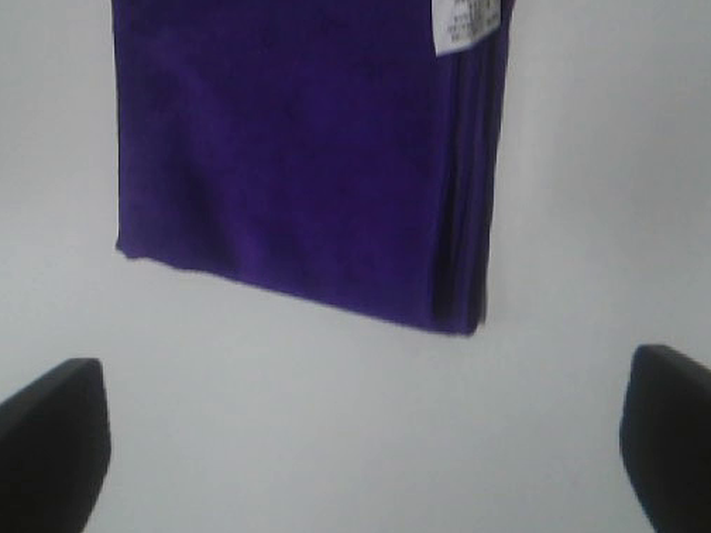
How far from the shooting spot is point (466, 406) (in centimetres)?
26.7

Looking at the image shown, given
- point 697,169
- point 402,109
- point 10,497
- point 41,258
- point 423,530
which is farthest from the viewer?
point 41,258

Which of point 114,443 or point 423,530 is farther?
point 114,443

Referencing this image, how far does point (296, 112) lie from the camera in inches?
10.27

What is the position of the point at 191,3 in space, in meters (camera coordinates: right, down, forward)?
(-0.064, -0.102, 0.269)

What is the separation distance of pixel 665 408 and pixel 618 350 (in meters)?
0.13

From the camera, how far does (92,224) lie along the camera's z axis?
33.3 centimetres

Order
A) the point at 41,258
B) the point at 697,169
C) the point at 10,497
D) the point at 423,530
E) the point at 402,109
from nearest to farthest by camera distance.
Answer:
the point at 10,497 < the point at 697,169 < the point at 402,109 < the point at 423,530 < the point at 41,258

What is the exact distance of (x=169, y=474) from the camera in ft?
1.16

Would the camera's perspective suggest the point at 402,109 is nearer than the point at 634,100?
No

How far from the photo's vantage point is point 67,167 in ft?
1.08

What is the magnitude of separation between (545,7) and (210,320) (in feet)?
0.62

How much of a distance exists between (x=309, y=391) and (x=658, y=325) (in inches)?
5.52

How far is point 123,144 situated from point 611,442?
225 millimetres

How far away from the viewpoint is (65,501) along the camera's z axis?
0.352ft

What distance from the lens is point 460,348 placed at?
26.1 centimetres

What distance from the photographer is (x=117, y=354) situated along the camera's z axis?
1.141ft

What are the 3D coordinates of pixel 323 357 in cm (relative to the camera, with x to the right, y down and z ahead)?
(-1.3, 3.7, 29.1)

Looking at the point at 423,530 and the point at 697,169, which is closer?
the point at 697,169

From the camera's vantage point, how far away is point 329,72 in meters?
0.25

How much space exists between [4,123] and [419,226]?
220 millimetres

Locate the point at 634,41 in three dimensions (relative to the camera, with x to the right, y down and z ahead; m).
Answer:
(0.084, -0.067, 0.209)

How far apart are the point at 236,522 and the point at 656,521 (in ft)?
0.86
